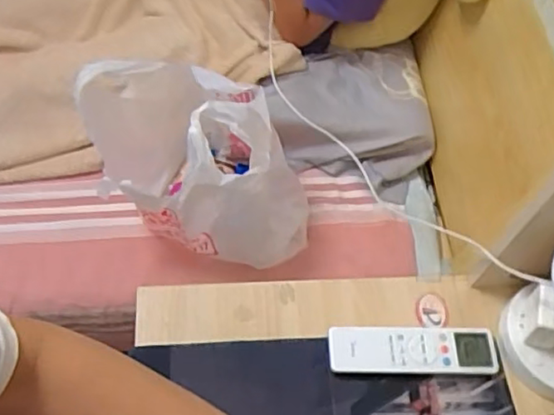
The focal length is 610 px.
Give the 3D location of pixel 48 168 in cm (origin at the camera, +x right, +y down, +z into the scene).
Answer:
(-40.5, -7.0, 107.0)

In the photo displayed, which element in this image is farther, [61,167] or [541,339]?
[61,167]

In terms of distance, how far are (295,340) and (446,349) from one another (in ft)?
0.52

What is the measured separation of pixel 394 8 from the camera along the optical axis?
1.16m

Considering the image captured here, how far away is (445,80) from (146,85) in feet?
1.72

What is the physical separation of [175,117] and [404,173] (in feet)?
1.38

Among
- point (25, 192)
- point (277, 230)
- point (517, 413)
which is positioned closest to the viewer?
point (517, 413)

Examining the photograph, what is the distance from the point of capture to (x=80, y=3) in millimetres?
1266

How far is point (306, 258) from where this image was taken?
1.04m

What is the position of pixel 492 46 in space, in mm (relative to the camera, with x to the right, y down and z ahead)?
(345, -258, 1010)

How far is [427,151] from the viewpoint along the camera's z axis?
111.3cm

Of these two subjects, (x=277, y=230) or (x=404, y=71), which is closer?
(x=277, y=230)

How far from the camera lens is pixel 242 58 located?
111.4 centimetres

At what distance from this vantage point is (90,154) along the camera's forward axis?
107.8cm

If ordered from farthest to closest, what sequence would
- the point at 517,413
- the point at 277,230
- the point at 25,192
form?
the point at 25,192 → the point at 277,230 → the point at 517,413

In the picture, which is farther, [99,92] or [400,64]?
[400,64]

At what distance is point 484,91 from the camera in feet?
3.36

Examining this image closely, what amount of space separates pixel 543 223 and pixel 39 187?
81.6cm

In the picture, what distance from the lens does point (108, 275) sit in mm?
1020

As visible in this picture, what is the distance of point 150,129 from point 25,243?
29.1cm

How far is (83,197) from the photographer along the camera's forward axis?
1.06 metres

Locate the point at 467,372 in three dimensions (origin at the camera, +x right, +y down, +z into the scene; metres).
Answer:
(0.198, 0.172, 0.654)

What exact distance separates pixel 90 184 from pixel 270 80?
0.37m
